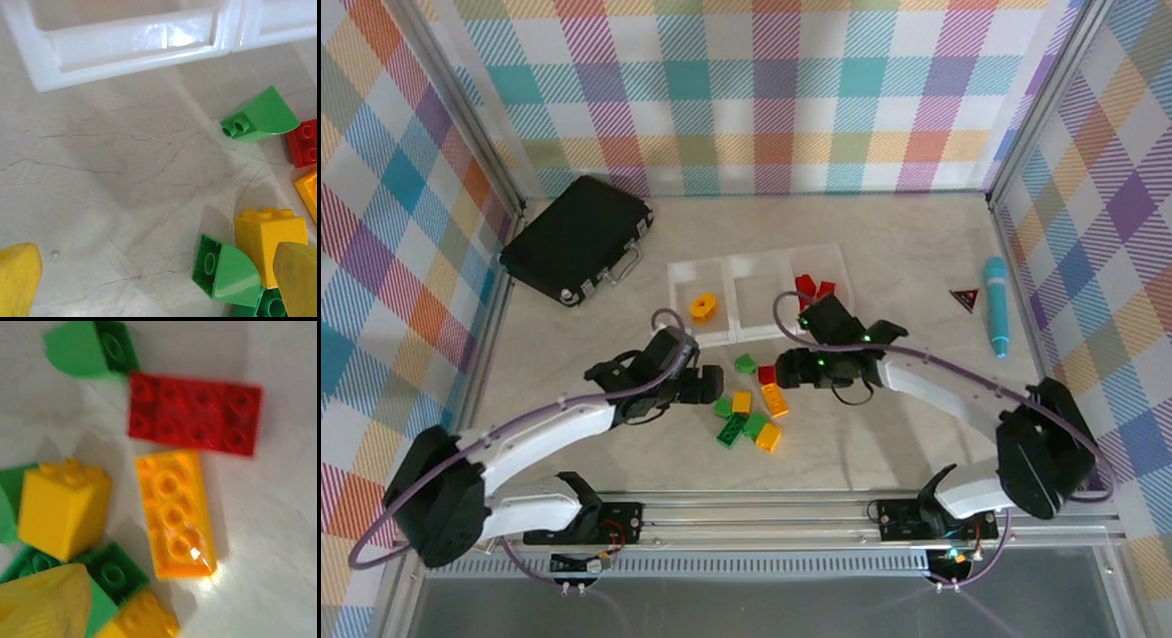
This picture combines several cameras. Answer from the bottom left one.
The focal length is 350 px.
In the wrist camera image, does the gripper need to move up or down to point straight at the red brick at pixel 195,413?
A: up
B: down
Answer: A: up
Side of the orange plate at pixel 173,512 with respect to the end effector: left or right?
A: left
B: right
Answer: A: left
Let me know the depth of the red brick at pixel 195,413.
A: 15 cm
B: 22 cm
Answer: A: 15 cm
